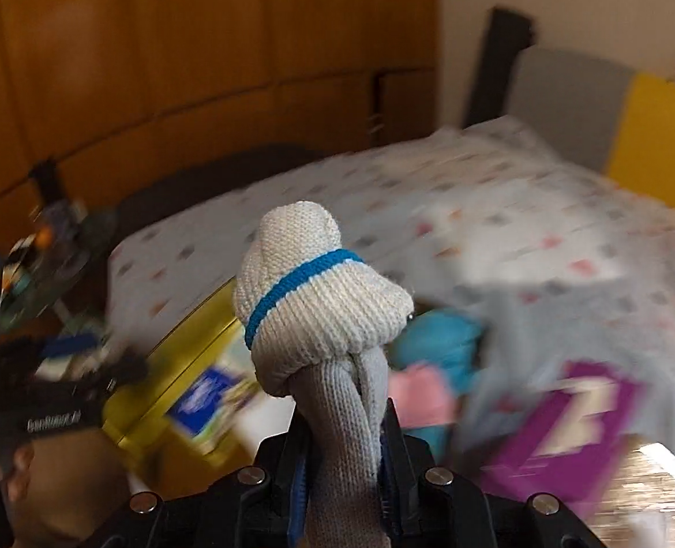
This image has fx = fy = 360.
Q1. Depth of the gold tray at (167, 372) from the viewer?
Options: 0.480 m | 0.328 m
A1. 0.328 m

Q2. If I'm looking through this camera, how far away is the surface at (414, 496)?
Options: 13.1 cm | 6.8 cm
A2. 6.8 cm

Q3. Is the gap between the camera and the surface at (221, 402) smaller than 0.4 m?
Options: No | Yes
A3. Yes

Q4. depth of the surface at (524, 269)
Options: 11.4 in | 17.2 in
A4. 17.2 in

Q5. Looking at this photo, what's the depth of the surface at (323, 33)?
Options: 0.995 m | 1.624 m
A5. 0.995 m

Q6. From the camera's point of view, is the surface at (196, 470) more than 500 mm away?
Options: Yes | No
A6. No

